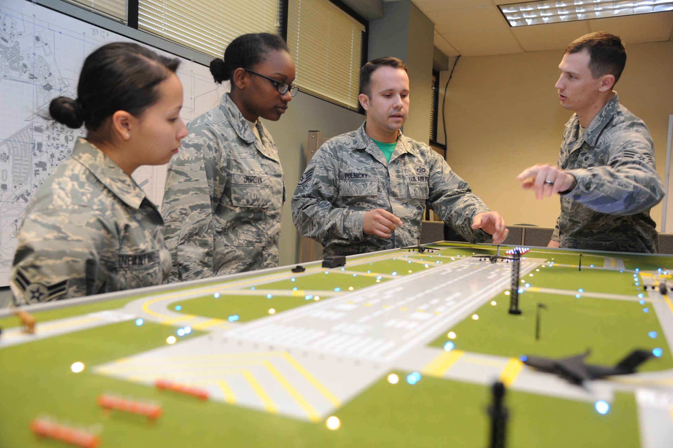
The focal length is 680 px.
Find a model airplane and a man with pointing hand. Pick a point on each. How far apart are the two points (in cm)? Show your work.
Model airplane: at (586, 370), depth ≈ 97.6 cm
Man with pointing hand: at (599, 157), depth ≈ 206.0 cm
Difference in the image plane ≈ 60.1 cm
Depth difference = 206.0 - 97.6 = 108.4 cm
Total distance = sqrt(difference in the image plane^2 + depth difference^2) = sqrt(60.1^2 + 108.4^2) = 123.9 cm
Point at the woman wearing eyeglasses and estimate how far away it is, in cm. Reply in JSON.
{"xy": [232, 168], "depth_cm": 176.6}
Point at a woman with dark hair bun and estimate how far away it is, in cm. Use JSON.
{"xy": [101, 183], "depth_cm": 133.1}
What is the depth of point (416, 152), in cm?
233.9
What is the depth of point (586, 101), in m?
2.115
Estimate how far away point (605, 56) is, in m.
2.067
